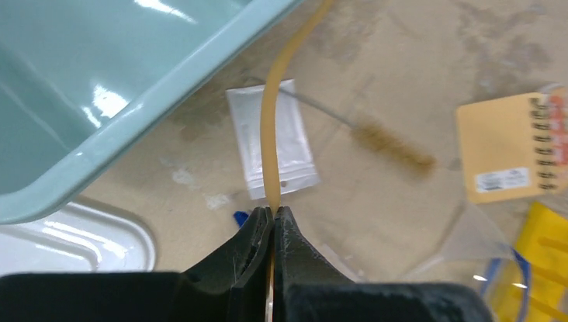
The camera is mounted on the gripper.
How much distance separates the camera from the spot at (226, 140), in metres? Looks like 0.290m.
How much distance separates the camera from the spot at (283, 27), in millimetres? Maybe 292mm.
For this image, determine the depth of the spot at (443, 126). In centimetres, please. Roughly 33.3cm.
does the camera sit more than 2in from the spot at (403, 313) no
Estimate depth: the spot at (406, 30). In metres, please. Roughly 0.318m from the viewpoint.
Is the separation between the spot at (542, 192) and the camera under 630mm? yes
